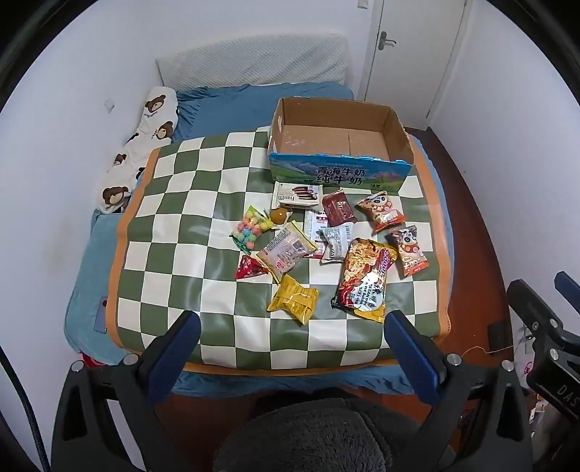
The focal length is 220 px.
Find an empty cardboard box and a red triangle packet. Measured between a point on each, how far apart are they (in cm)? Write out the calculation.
Empty cardboard box: at (341, 171), depth ≈ 39.6 cm
Red triangle packet: at (248, 268), depth ≈ 37.8 cm
Gap in the image plane ≈ 24.5 cm
Depth gap = 39.6 - 37.8 = 1.8 cm
Straight-line distance = √(gap in the image plane² + depth gap²) = √(24.5² + 1.8²) = 24.6 cm
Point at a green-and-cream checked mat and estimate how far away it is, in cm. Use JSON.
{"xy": [174, 203], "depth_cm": 41.0}
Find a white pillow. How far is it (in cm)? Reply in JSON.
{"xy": [254, 62], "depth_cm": 120.8}
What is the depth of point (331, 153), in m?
0.479
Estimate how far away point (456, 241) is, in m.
1.245
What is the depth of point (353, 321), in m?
0.344
